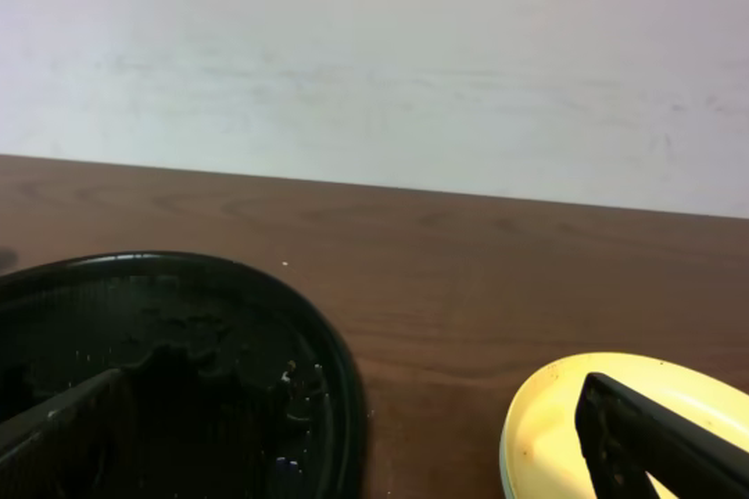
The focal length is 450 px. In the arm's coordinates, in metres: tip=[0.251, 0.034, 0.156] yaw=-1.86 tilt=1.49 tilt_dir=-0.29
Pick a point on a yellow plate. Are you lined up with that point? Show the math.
Yellow plate: at (540, 455)
Going straight down, the gripper lands: below the picture
Gap right in the picture ≈ 0.110 m
Gap up in the picture ≈ 0.105 m
Picture right, in the arm's axes = (cos(yaw), sin(yaw)) = (cos(-1.86), sin(-1.86)) = (-0.285, -0.958)
Picture up, in the arm's axes = (-sin(yaw), cos(yaw)) = (0.958, -0.285)
Move = gap right × picture right + gap up × picture up = 0.110 × (-0.285, -0.958) + 0.105 × (0.958, -0.285) = (0.069, -0.135) m
New position = tip + move = (0.251, 0.034) + (0.069, -0.135) = (0.320, -0.101) m
Length of the move = √(0.069² + (-0.135)²) = 0.152 m
Lined up (within 0.02 m)? 0.152 ≥ 0.02, so no
